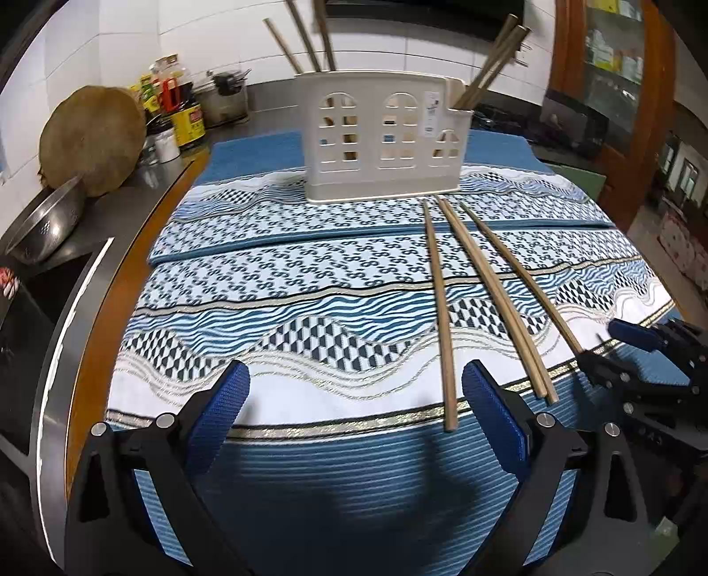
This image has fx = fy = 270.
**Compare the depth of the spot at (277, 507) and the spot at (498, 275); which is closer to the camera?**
the spot at (277, 507)

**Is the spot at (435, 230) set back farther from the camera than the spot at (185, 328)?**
yes

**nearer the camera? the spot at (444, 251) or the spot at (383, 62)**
the spot at (444, 251)

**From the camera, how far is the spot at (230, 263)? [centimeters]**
22.5 cm

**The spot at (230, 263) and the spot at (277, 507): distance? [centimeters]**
19.6 cm

